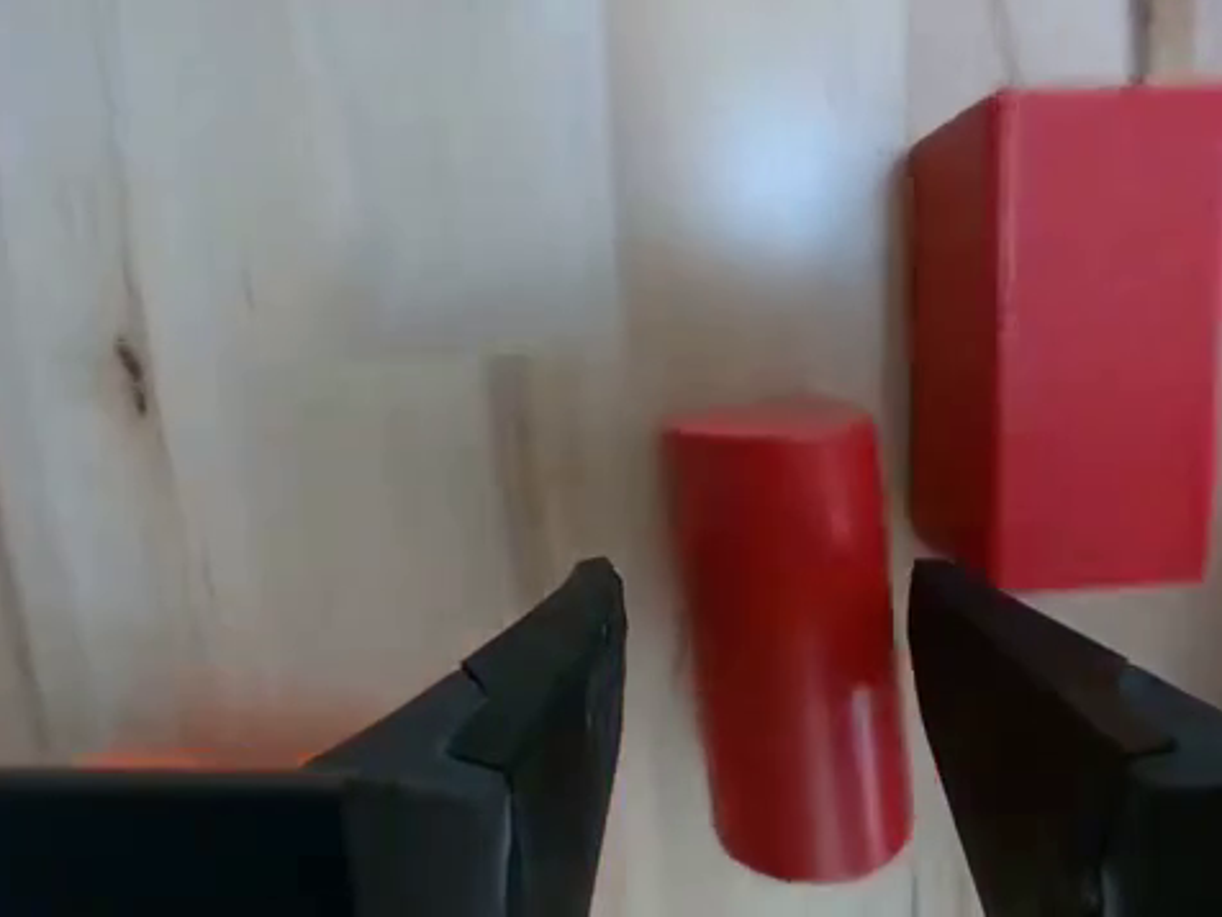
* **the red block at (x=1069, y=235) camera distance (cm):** 10
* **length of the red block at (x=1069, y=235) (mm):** 61
